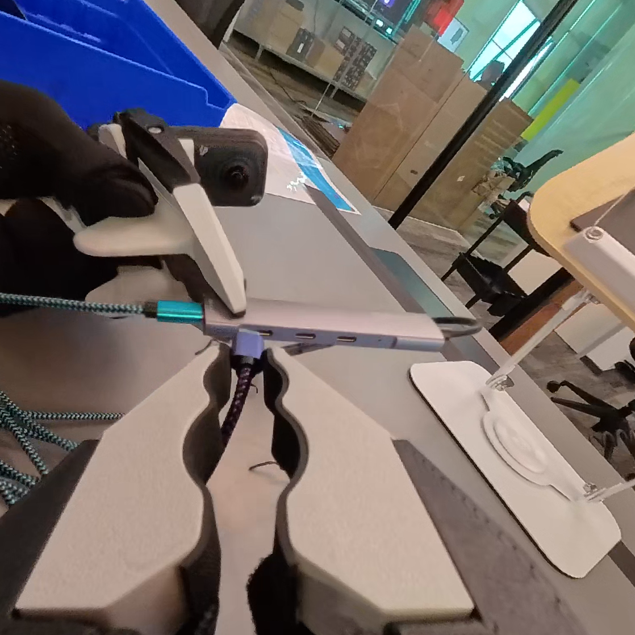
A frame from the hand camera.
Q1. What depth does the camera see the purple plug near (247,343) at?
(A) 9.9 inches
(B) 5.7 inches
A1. B

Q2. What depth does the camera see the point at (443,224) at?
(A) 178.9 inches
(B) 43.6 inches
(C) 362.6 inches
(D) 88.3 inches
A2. A

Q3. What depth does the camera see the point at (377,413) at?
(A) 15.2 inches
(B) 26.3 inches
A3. A

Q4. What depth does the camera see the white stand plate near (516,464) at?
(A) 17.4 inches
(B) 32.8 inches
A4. A

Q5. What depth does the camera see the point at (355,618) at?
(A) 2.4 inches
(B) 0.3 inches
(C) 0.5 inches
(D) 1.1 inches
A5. A

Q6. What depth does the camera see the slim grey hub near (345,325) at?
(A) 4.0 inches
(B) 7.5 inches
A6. B

